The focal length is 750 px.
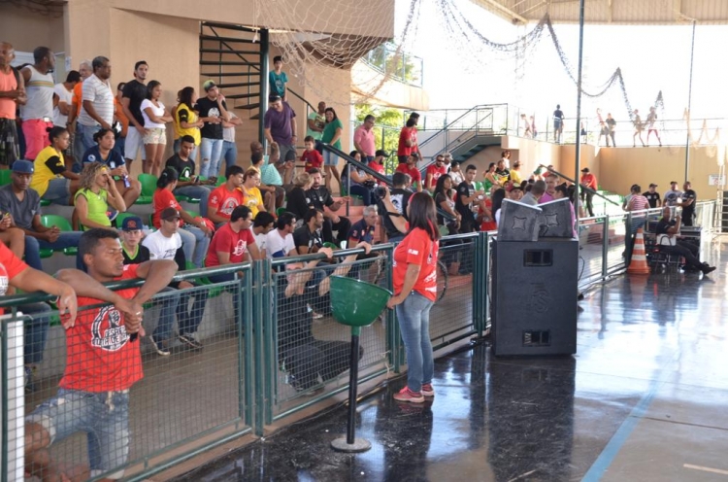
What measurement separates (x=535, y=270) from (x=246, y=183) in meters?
3.88

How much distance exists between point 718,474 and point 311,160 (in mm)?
9407

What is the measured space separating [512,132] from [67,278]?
84.8 ft

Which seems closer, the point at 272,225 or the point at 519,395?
the point at 519,395

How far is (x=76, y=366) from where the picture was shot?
387cm

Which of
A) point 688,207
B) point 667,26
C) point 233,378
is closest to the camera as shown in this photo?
point 233,378

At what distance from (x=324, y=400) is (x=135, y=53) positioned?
7830mm

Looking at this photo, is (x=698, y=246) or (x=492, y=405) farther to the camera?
(x=698, y=246)

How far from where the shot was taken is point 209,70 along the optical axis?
15.5m

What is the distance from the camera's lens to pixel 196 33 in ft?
42.6

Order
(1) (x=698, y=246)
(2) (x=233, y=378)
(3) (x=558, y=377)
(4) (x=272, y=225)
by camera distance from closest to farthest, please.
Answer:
(2) (x=233, y=378)
(3) (x=558, y=377)
(4) (x=272, y=225)
(1) (x=698, y=246)

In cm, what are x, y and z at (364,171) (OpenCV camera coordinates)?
(1, -125, 1352)

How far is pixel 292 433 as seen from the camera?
5.55 metres

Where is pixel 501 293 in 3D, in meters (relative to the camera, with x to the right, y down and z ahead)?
(1.44, 0.56, 7.88)

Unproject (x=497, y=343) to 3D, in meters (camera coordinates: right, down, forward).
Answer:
(1.40, 1.08, 7.89)

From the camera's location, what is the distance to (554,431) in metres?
5.63

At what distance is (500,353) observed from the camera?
791 centimetres

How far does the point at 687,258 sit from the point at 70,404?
14266 mm

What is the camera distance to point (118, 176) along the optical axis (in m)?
9.07

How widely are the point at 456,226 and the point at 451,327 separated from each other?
4.09 metres

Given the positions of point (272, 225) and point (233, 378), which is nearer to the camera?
point (233, 378)

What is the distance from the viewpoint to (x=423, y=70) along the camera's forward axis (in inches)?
1051

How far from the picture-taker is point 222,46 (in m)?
15.8
